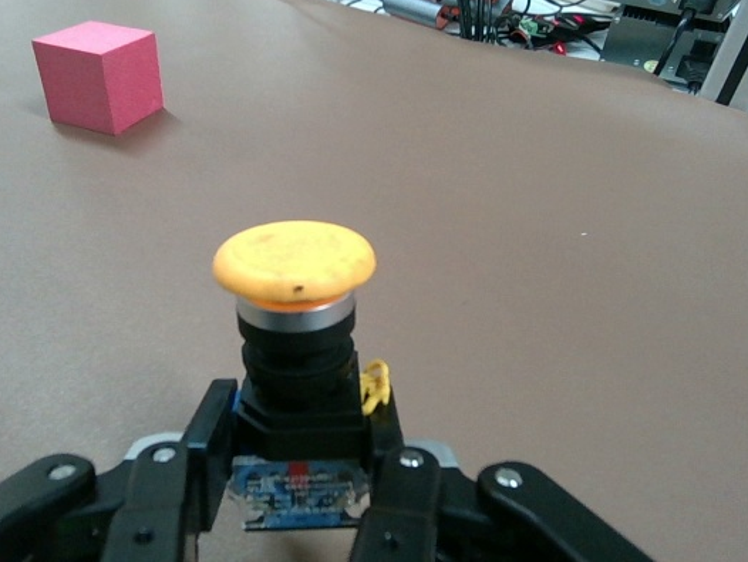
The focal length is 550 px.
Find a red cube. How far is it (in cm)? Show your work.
Location: (98, 70)
Edge pixels: (44, 92), (158, 64)
Size in pixels = √((158 - 44)² + (92 - 64)²) = 117 px
Actual size ≈ 8.3 cm
Distance from the camera = focal length · actual size / size in pixels = 550 · 8.3 / 117 = 39.0 cm
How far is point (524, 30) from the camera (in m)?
0.654
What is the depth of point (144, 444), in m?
0.127
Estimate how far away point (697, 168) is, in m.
0.401
